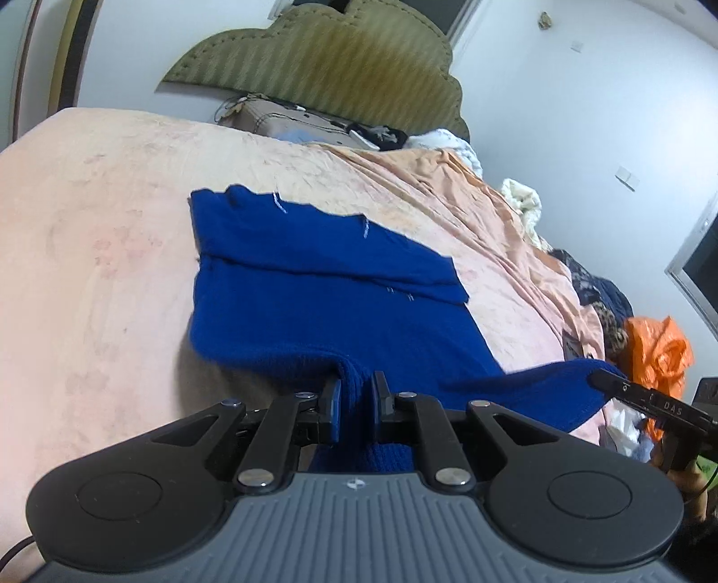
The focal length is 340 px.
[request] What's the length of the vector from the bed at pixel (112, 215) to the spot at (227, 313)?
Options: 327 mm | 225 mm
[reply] 225 mm
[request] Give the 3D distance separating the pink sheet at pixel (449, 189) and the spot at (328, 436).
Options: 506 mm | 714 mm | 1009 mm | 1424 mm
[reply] 1009 mm
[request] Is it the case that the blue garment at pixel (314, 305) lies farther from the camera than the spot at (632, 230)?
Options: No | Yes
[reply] No
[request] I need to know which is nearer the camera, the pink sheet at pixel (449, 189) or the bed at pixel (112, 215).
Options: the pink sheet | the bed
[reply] the bed
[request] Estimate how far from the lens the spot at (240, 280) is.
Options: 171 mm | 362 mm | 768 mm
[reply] 362 mm
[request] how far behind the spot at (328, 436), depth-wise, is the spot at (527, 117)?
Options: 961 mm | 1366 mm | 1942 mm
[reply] 1942 mm
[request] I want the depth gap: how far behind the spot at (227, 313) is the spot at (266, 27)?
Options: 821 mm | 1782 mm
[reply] 821 mm
